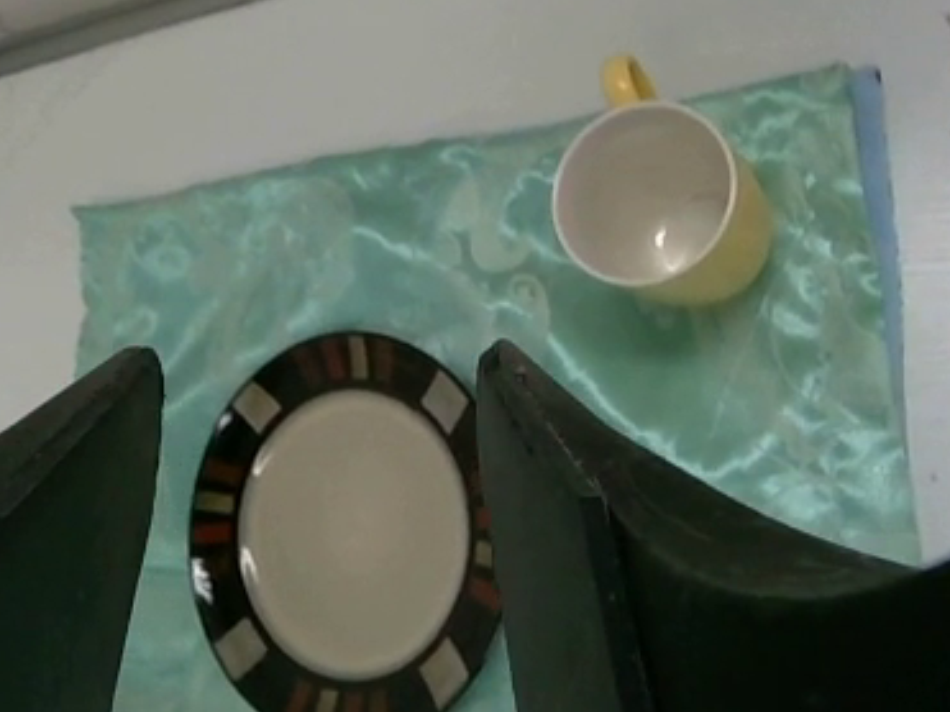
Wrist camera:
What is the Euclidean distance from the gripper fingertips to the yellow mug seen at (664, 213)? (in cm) approx. 36.6 cm
